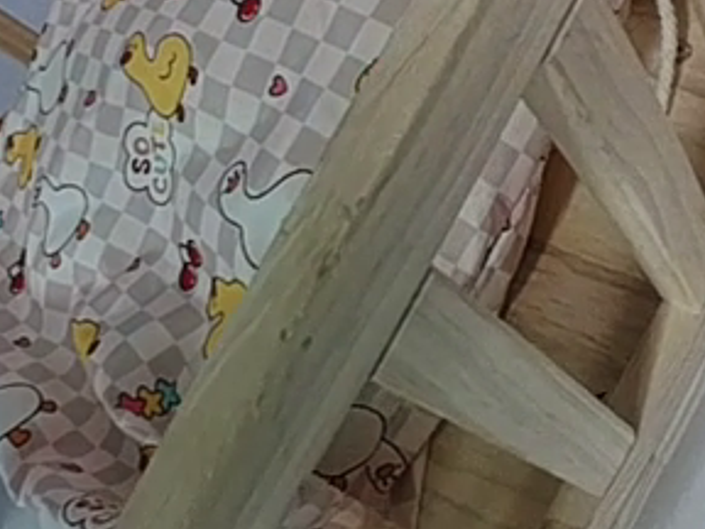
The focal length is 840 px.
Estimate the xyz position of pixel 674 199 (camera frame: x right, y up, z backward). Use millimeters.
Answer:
(93, 20, -231)

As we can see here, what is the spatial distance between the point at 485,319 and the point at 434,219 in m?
0.03

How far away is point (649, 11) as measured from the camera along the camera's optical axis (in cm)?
35.4

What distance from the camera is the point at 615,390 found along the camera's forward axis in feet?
0.94

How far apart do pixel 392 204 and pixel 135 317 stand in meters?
0.25

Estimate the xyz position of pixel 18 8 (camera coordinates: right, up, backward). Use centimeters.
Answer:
(-36.0, 28.7, -84.6)

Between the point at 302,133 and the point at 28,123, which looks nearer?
the point at 302,133

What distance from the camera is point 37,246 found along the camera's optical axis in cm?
42.8

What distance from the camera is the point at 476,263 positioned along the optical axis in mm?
299

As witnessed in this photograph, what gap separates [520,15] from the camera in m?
0.16

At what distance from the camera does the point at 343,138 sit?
0.497ft

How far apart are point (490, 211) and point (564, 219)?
0.07 meters

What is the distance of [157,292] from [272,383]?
249 mm

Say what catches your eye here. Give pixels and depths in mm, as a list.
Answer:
- checkered duck cushion (133, 162): 402 mm

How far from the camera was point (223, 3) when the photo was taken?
0.36 meters

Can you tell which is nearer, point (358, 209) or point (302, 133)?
point (358, 209)

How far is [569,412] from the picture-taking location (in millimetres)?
229

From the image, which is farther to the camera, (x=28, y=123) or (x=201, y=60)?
(x=28, y=123)
